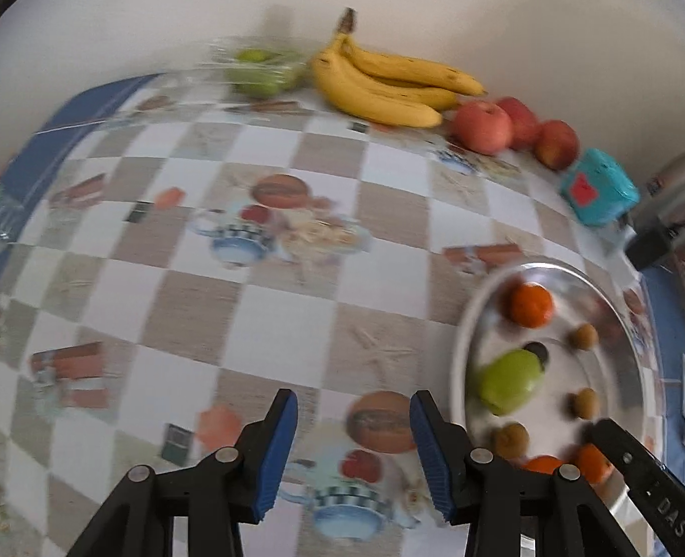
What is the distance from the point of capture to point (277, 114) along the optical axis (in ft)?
1.032

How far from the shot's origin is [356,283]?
0.221 m

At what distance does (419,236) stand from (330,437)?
0.560 ft

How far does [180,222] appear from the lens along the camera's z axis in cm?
23.0

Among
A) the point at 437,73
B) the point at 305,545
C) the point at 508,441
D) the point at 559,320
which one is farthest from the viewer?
the point at 437,73

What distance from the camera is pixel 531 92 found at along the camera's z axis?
13.71 inches

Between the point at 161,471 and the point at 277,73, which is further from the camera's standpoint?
the point at 277,73

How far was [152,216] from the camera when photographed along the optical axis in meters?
0.231

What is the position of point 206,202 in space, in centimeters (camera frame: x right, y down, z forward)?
(-11.7, -6.8, 24.3)

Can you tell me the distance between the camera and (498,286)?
7.95 inches

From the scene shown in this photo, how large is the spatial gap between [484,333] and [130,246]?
293mm

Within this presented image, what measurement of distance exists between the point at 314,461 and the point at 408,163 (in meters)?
0.276

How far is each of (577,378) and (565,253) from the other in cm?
14.0

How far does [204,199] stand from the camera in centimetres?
24.4

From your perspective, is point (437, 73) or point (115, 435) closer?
point (115, 435)

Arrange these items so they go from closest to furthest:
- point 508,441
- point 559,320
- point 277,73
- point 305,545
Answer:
point 305,545 < point 508,441 < point 559,320 < point 277,73

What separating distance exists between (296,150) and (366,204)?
9.5 centimetres

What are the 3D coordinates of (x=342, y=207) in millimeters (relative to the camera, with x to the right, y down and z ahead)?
(0, -60, 255)

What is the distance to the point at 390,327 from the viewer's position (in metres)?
0.208

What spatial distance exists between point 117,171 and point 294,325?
0.266 m

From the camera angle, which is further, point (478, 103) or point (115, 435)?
point (478, 103)

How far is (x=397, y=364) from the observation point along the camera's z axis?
19.5 cm

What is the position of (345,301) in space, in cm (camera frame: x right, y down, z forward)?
(0.2, 1.6, 21.3)
